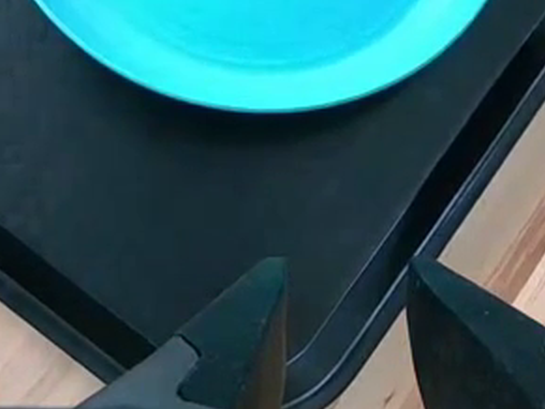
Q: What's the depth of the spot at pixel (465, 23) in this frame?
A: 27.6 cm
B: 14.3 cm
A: A
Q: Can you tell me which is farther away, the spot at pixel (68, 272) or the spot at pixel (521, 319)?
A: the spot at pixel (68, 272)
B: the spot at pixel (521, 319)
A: A
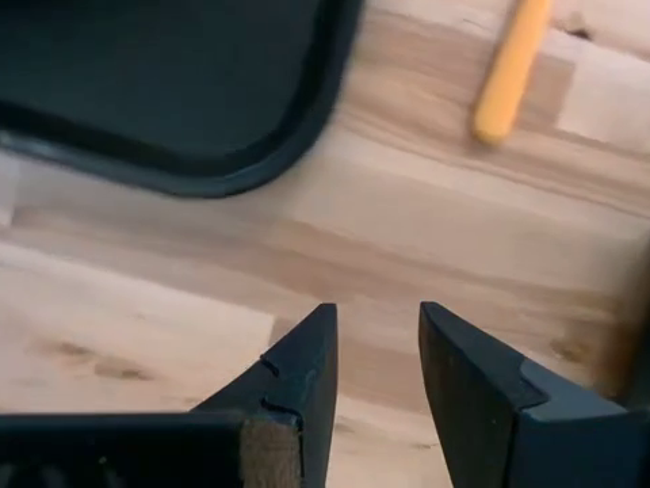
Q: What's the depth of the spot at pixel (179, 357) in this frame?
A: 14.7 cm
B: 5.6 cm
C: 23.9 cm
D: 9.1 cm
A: C
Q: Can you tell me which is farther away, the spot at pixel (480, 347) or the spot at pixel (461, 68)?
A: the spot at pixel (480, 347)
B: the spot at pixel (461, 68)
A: B
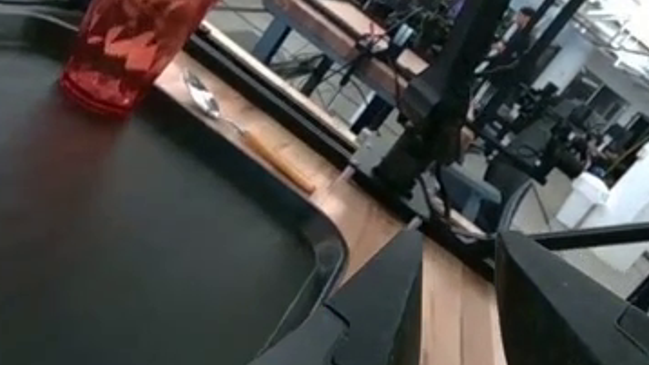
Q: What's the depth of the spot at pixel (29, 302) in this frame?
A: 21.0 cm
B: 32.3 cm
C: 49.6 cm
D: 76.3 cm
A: B
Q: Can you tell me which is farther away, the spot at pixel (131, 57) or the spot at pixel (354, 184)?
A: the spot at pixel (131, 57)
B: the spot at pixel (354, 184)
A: B
